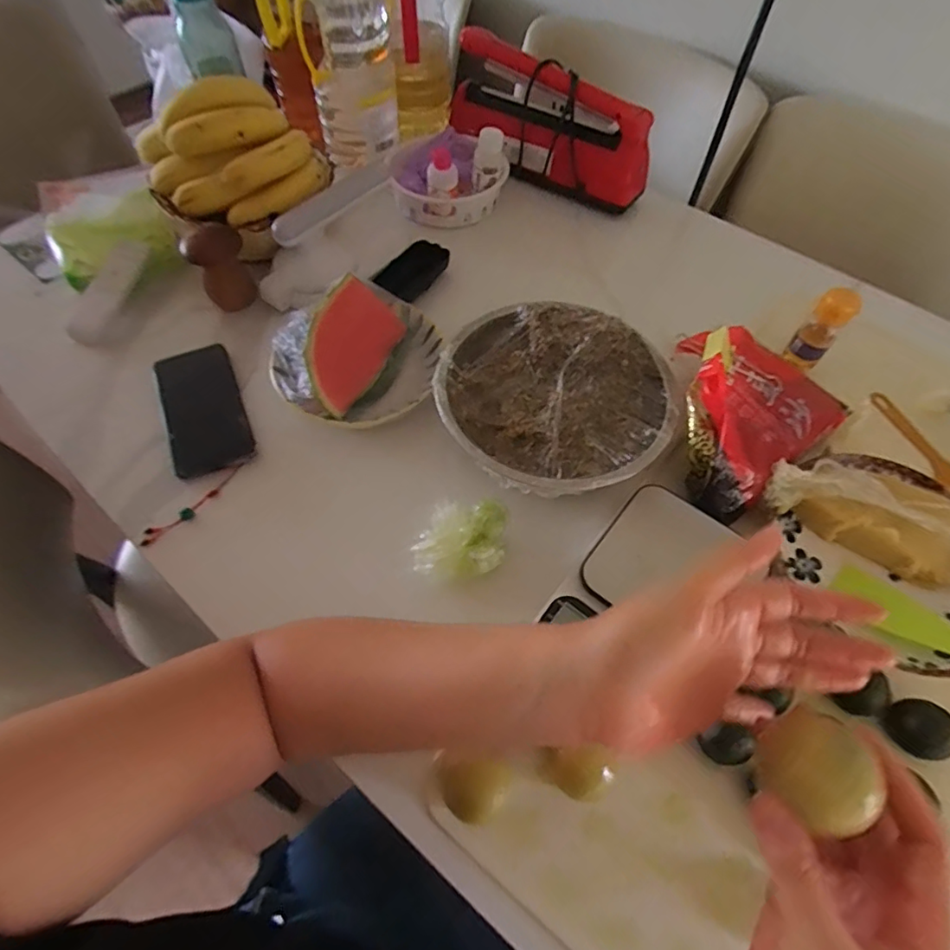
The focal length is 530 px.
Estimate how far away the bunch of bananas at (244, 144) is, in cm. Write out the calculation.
Edge pixels: (181, 89), (288, 211)
Physical size ≈ 18.8 cm
Size in pixels = √((288 − 181)² + (211 − 89)²) = 162 px
Distance = focal length × physical size ÷ size in pixels = 530 × 18.8 ÷ 162 = 61.5 cm
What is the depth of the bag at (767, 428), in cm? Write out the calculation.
Edge pixels: (693, 503), (822, 388)
Physical size ≈ 16.1 cm
Size in pixels = √((822 − 693)² + (503 − 388)²) = 173 px
Distance = focal length × physical size ÷ size in pixels = 530 × 16.1 ÷ 173 = 49.3 cm
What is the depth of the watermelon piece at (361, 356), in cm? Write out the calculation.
Edge pixels: (386, 300), (321, 406)
Physical size ≈ 12.5 cm
Size in pixels = √((386 − 321)² + (406 − 300)²) = 124 px
Distance = focal length × physical size ÷ size in pixels = 530 × 12.5 ÷ 124 = 53.4 cm
